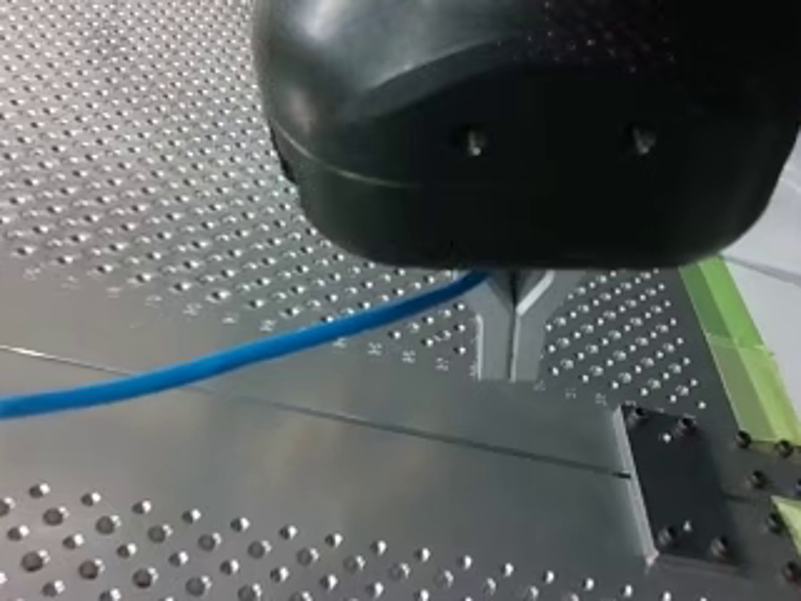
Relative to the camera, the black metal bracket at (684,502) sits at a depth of 16.0 inches.
